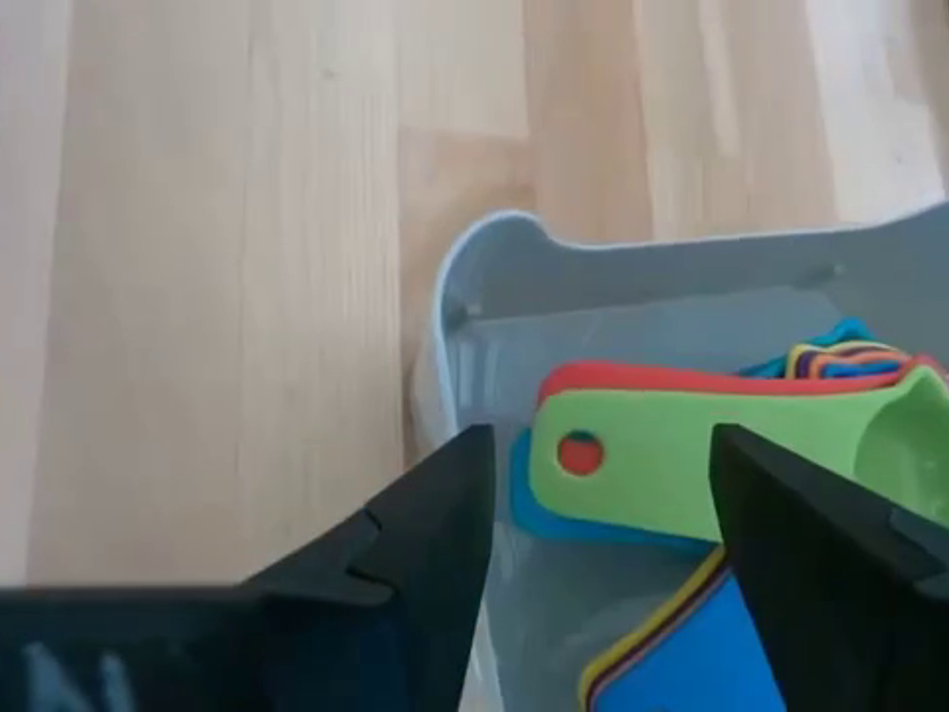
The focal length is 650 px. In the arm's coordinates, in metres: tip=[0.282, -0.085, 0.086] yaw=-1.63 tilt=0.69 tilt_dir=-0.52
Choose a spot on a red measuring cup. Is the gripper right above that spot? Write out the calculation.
Red measuring cup: at (706, 382)
Going straight down, the gripper lands at: (517, 477)
Offset right in the picture ≈ 0.041 m
Offset up in the picture ≈ 0.022 m
Picture right, in the arm's axes = (cos(yaw), sin(yaw)) = (cos(-1.63), sin(-1.63)) = (-0.059, -0.998)
Picture up, in the arm's axes = (-sin(yaw), cos(yaw)) = (0.998, -0.059)
Move = offset right * picture right + offset up * picture up = 0.041 * (-0.059, -0.998) + 0.022 * (0.998, -0.059) = (0.020, -0.042) m
New position = tip + move = (0.282, -0.085) + (0.020, -0.042) = (0.302, -0.127) m
Distance to move = sqrt(0.020^2 + (-0.042)^2) = 0.047 m
Lined up (within 0.02 m)? 0.047 >= 0.02, so no
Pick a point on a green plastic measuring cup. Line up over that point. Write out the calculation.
Green plastic measuring cup: at (651, 469)
Going straight down, the gripper lands at: (517, 477)
Offset right in the picture ≈ 0.029 m
Offset up in the picture ≈ 0.002 m
Picture right, in the arm's axes = (cos(yaw), sin(yaw)) = (cos(-1.63), sin(-1.63)) = (-0.059, -0.998)
Picture up, in the arm's axes = (-sin(yaw), cos(yaw)) = (0.998, -0.059)
Move = offset right * picture right + offset up * picture up = 0.029 * (-0.059, -0.998) + 0.002 * (0.998, -0.059) = (0.000, -0.029) m
New position = tip + move = (0.282, -0.085) + (0.000, -0.029) = (0.282, -0.114) m
Distance to move = sqrt(0.000^2 + (-0.029)^2) = 0.029 m
Lined up before the move (within 0.02 m)? 0.029 >= 0.02, so no
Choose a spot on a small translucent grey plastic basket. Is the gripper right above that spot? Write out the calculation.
Small translucent grey plastic basket: at (708, 267)
Going straight down, the gripper lands at: (517, 477)
Offset right in the picture ≈ 0.068 m
Offset up in the picture ≈ 0.069 m
Picture right, in the arm's axes = (cos(yaw), sin(yaw)) = (cos(-1.63), sin(-1.63)) = (-0.059, -0.998)
Picture up, in the arm's axes = (-sin(yaw), cos(yaw)) = (0.998, -0.059)
Move = offset right * picture right + offset up * picture up = 0.068 * (-0.059, -0.998) + 0.069 * (0.998, -0.059) = (0.065, -0.072) m
New position = tip + move = (0.282, -0.085) + (0.065, -0.072) = (0.347, -0.157) m
Distance to move = sqrt(0.065^2 + (-0.072)^2) = 0.097 m
Lined up (within 0.02 m)? 0.097 >= 0.02, so no
